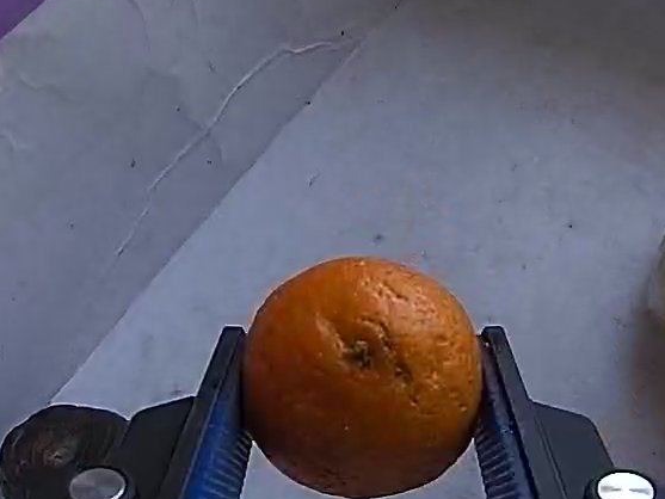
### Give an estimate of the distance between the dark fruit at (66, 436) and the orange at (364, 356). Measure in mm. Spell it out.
one hundred fifteen millimetres

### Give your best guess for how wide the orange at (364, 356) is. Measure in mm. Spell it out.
thirty-four millimetres

